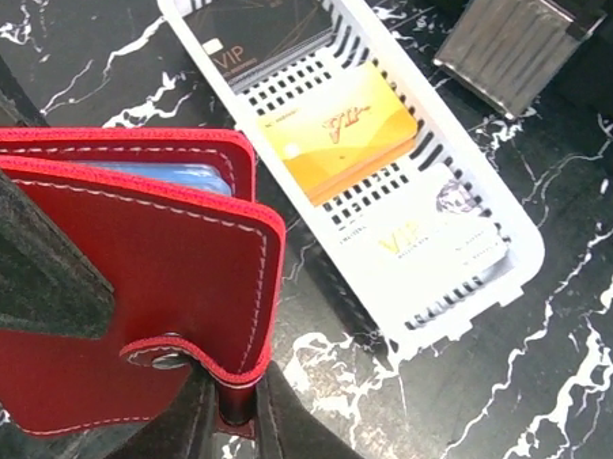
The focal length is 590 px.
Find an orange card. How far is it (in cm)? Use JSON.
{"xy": [341, 133], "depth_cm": 35.6}
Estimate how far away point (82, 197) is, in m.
0.102
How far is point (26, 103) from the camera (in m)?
0.108
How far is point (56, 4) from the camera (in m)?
0.403
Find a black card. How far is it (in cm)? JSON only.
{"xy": [264, 27], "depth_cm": 37.6}
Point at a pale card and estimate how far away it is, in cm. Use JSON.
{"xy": [420, 238], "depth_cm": 34.3}
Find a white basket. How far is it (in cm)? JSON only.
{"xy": [511, 245], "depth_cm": 34.1}
